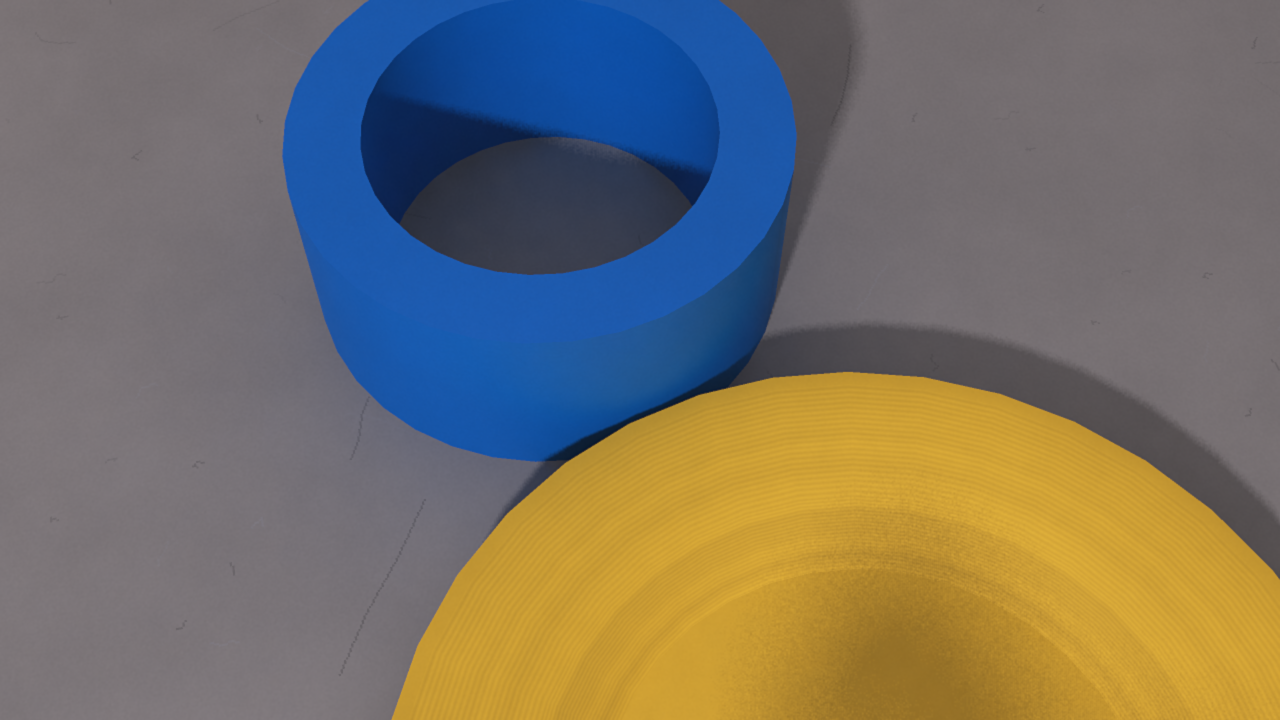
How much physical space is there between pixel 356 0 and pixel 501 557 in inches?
6.94

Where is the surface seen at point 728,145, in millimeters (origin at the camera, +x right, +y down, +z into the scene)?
(19, -45, 334)

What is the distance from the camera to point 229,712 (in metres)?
0.317

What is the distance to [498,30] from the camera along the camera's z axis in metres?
0.362

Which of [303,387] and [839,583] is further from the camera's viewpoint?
[303,387]

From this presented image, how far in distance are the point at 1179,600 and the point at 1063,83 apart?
0.489 feet

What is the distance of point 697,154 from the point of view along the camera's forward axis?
1.204 ft

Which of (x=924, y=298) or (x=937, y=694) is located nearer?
(x=937, y=694)

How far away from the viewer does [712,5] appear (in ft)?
1.166

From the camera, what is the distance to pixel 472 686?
1.004 ft

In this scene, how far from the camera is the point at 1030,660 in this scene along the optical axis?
1.050 ft

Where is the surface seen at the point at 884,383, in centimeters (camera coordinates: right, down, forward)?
(5.2, 0.5, 34.0)

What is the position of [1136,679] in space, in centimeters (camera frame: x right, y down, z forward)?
(9.9, 6.3, 31.5)

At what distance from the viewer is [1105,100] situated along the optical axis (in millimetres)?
405

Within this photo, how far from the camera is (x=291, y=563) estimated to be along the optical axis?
334 millimetres

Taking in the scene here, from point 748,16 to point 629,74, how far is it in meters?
0.063

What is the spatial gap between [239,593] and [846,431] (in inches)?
5.19

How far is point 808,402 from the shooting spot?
0.339 metres

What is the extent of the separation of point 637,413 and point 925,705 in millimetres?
84

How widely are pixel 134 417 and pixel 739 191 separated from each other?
143 millimetres
